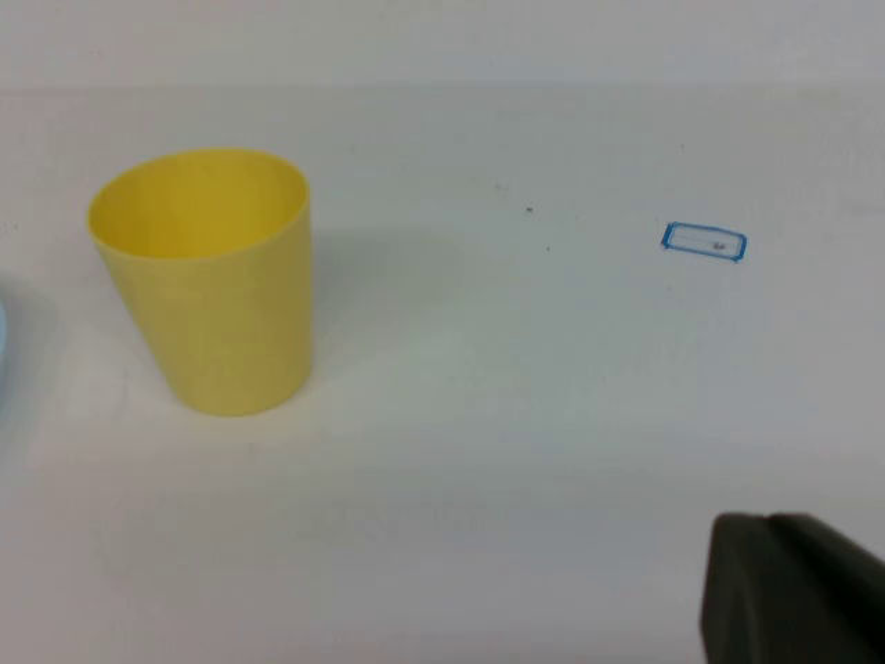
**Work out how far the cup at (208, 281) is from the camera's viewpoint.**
Around 27.0 centimeters.

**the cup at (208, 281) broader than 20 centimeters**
no

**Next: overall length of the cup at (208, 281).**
I make the cup at (208, 281) about 10.2 centimeters.

